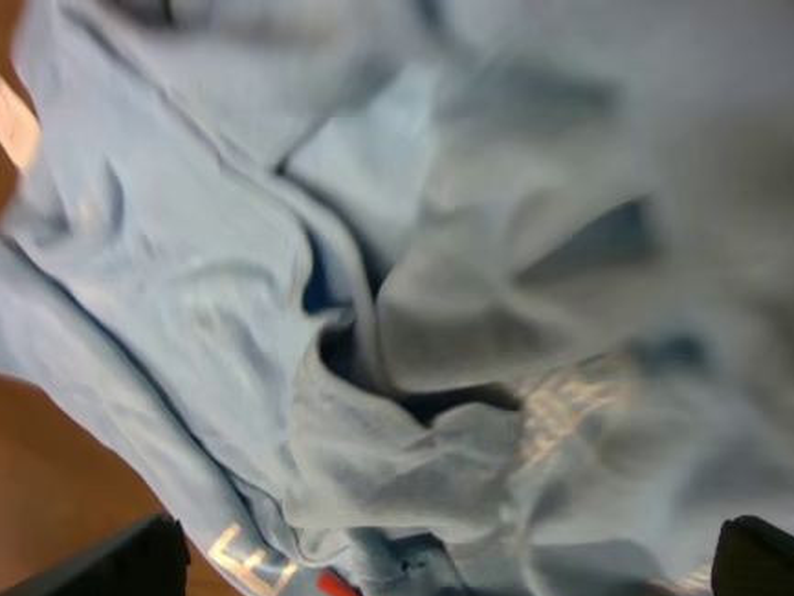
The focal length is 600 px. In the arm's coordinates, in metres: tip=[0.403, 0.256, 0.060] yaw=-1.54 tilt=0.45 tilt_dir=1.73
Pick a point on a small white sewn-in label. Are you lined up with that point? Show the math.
Small white sewn-in label: at (11, 121)
Where the gripper would land: (566, 358)
Offset right in the image ≈ -0.208 m
Offset up in the image ≈ 0.041 m
Image right, in the arm's axes = (cos(yaw), sin(yaw)) = (cos(-1.54), sin(-1.54)) = (0.031, -1.000)
Image up, in the arm's axes = (-sin(yaw), cos(yaw)) = (1.000, 0.031)
Move = offset right * image right + offset up * image up = -0.208 * (0.031, -1.000) + 0.041 * (1.000, 0.031) = (0.035, 0.209) m
Target = tip + move = (0.403, 0.256) + (0.035, 0.209) = (0.438, 0.465) m
Length of the move = sqrt(0.035^2 + 0.209^2) = 0.212 m
Lined up (within 0.02 m)? 0.212 >= 0.02, so no
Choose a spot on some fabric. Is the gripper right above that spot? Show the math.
Fabric: at (514, 285)
Where the gripper would land: (566, 358)
Offset right in the image ≈ -0.014 m
Offset up in the image ≈ 0.017 m
Image right, in the arm's axes = (cos(yaw), sin(yaw)) = (cos(-1.54), sin(-1.54)) = (0.031, -1.000)
Image up, in the arm's axes = (-sin(yaw), cos(yaw)) = (1.000, 0.031)
Move = offset right * image right + offset up * image up = -0.014 * (0.031, -1.000) + 0.017 * (1.000, 0.031) = (0.017, 0.015) m
Target = tip + move = (0.403, 0.256) + (0.017, 0.015) = (0.420, 0.271) m
Length of the move = sqrt(0.017^2 + 0.015^2) = 0.023 m
Lined up (within 0.02 m)? 0.023 >= 0.02, so no
